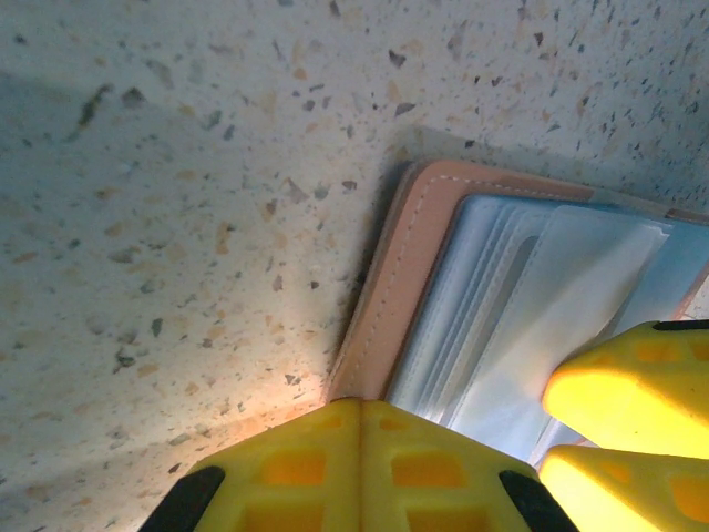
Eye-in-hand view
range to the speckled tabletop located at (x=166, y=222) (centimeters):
6
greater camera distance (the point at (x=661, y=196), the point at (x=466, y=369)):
point at (x=661, y=196)
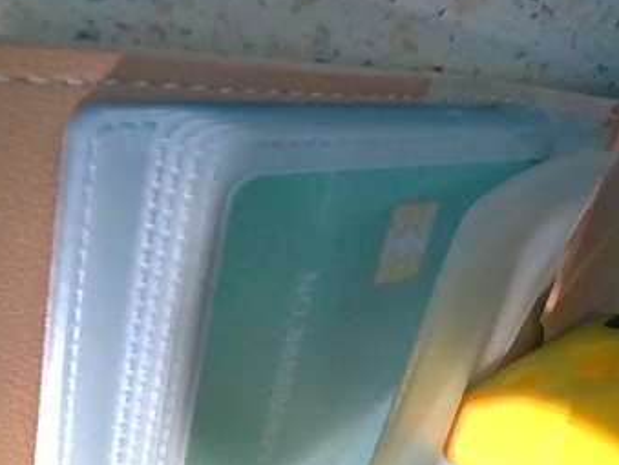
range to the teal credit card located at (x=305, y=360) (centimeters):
9
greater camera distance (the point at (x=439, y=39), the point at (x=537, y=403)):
point at (x=537, y=403)
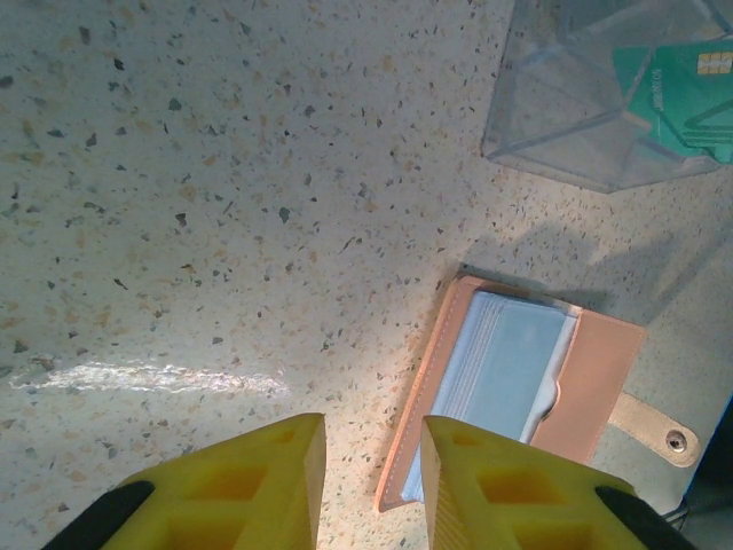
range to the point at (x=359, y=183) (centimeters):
14
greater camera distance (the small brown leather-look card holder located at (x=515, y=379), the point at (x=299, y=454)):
small brown leather-look card holder located at (x=515, y=379)
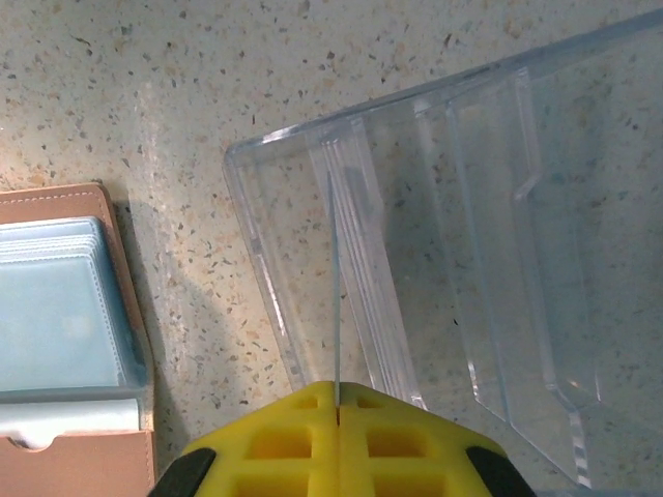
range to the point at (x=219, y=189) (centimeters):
15
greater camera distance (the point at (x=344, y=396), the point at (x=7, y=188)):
point at (x=7, y=188)
